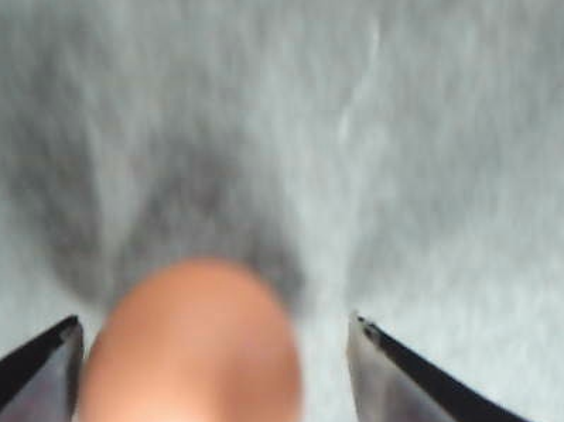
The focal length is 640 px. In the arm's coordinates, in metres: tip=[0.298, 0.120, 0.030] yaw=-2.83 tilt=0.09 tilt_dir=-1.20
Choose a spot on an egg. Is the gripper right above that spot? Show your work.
Egg: pixel (191, 402)
Where the gripper would land: (231, 362)
Error right in the image ≈ -0.006 m
Error up in the image ≈ 0.010 m (measured in the arm's xy plane; from this camera angle, the point appears below the landing spot)
Image right, in the arm's axes = (cos(yaw), sin(yaw)) = (cos(-2.83), sin(-2.83)) = (-0.952, -0.307)
Image up, in the arm's axes = (-sin(yaw), cos(yaw)) = (0.307, -0.952)
Move = error right × image right + error up × image up = -0.006 × (-0.952, -0.307) + 0.010 × (0.307, -0.952) = (0.009, -0.008) m
Target = tip + move = (0.298, 0.120) + (0.009, -0.008) = (0.307, 0.112) m
Distance to move = √(0.009² + (-0.008)²) = 0.012 m
Lined up (within 0.02 m)? 0.012 < 0.02, so yes
